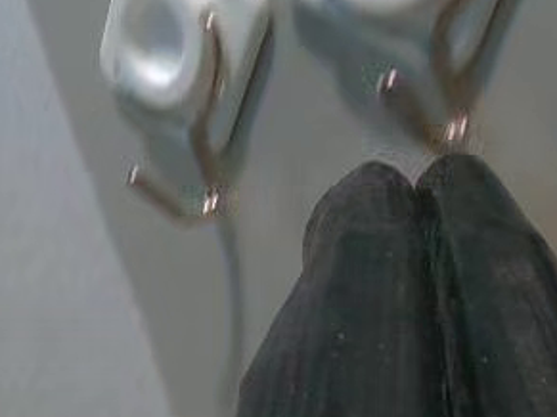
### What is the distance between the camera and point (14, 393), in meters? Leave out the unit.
0.27

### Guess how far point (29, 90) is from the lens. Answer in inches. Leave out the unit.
8

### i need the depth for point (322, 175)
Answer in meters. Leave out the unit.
0.15

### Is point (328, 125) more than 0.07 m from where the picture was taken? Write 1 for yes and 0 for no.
1

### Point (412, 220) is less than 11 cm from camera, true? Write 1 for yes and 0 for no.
1

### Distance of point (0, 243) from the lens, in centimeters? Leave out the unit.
25

